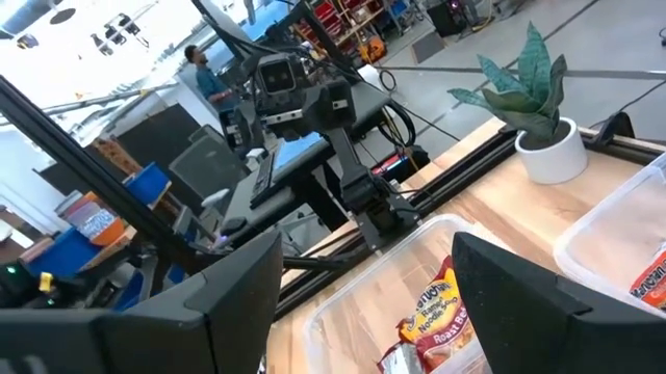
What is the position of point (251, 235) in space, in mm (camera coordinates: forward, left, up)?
(1245, 324, -170)

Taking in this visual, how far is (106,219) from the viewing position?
247.6 cm

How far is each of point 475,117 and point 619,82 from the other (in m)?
0.96

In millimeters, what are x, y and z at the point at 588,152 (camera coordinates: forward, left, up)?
(606, -453, 67)

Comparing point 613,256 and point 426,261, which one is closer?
point 613,256

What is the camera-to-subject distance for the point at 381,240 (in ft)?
2.37

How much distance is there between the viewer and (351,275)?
2.409 ft

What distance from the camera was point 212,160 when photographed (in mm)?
3374

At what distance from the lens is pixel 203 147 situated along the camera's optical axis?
3.55 meters

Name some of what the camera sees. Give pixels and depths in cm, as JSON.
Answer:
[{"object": "small potted plant", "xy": [531, 94], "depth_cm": 53.9}]

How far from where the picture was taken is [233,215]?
142.9 cm

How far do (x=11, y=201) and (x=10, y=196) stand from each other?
4.1 centimetres

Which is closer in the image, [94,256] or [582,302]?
[582,302]

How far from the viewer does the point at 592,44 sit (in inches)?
104.55

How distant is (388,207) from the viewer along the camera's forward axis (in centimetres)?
71.4

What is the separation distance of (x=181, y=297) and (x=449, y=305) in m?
0.41

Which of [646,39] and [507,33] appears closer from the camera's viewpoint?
[646,39]

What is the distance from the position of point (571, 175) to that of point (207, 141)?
3.59 metres
